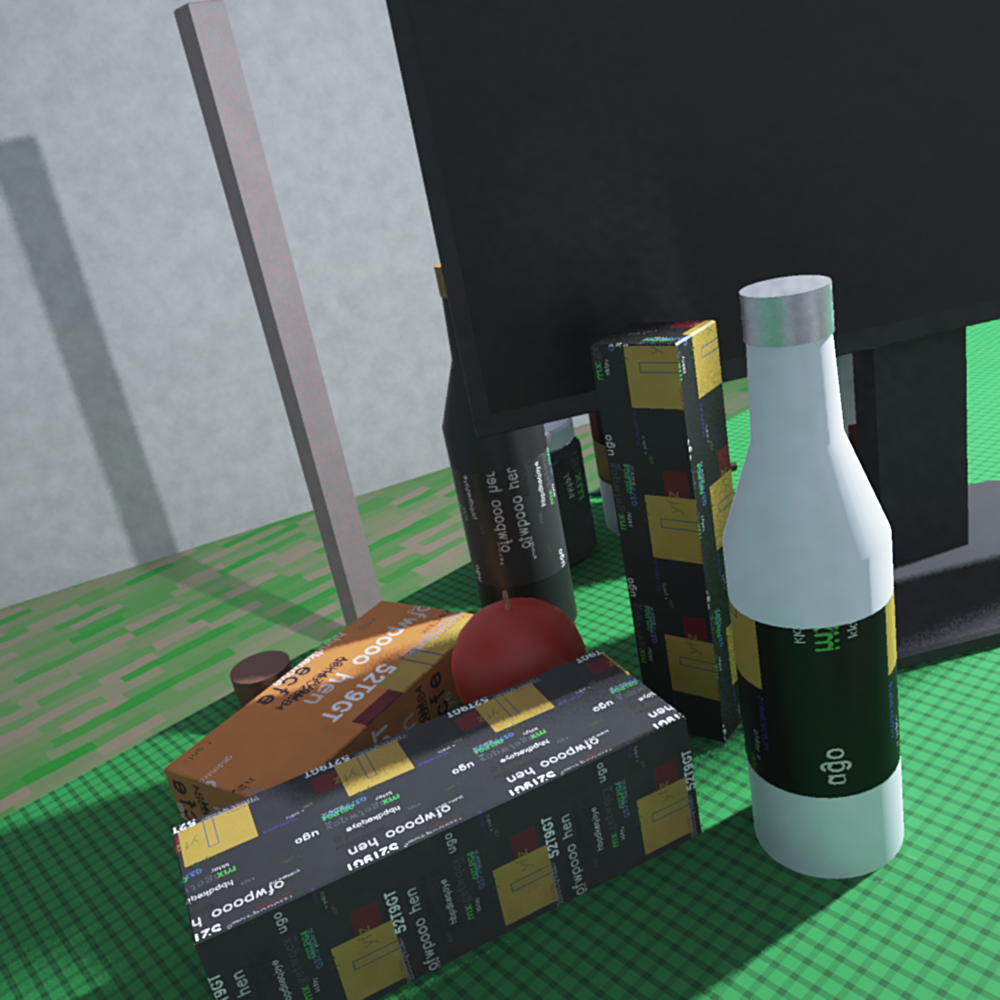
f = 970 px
Prompt: How far does the camera sit from the box at (673, 511)? Use a full sentence.
Response: The estimated depth of the box at (673, 511) from the camera is 43.5 cm.

Prompt: Not the pixel distance, the real one: how far is the bottle at (811, 602) from the box at (673, 511)? Use a full sentence.
Response: The segment joining the bottle at (811, 602) and the box at (673, 511) has a length of 10.6 cm.

Prompt: Between the spot at pixel (537, 874) and the spot at pixel (203, 385), what's closest to the camera? Use a full sentence.
Response: Of the spot at pixel (537, 874) and the spot at pixel (203, 385), the lower depth value goes to the spot at pixel (537, 874).

